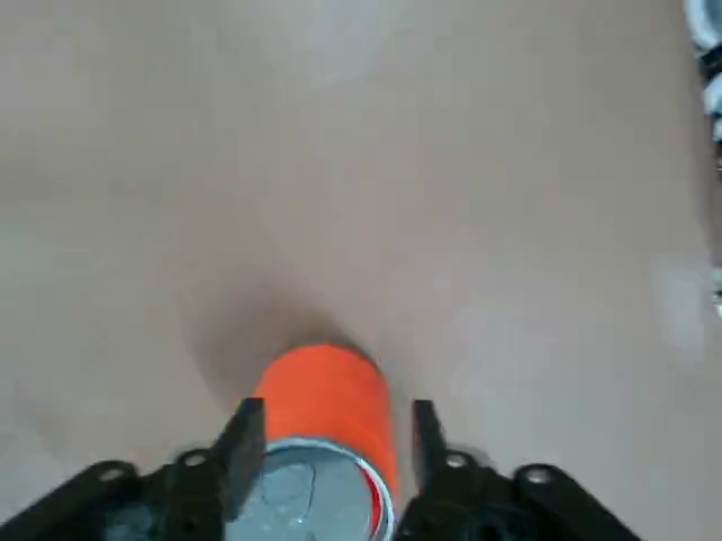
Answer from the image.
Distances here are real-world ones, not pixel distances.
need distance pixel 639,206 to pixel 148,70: 592 mm
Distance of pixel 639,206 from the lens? 513 mm
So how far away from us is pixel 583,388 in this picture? 576 mm
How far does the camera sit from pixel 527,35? 470 mm
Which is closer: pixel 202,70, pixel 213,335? Pixel 202,70
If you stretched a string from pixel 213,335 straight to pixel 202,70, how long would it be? 324 mm
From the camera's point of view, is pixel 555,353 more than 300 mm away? Yes
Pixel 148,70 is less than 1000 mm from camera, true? Yes
